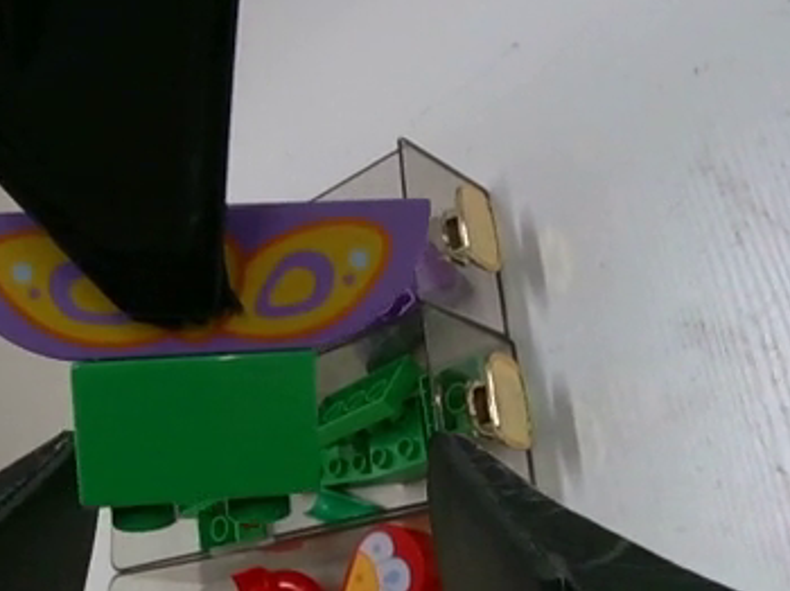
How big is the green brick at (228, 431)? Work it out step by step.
Physical span: about 3.1 cm
Endpoints: (76, 440), (319, 426)
Span in pixels = sqrt((319 - 76)^2 + (440 - 426)^2) = 243 px
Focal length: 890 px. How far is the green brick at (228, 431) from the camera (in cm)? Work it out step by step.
Distance = focal length * physical span / span in pixels = 890 * 3.1 / 243 = 11.4 cm
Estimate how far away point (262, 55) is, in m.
0.590
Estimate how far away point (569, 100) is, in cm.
40.3
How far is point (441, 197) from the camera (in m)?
0.391
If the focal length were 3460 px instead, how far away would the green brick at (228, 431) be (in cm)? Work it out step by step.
Distance = focal length * physical span / span in pixels = 3460 * 3.1 / 243 = 44.1 cm
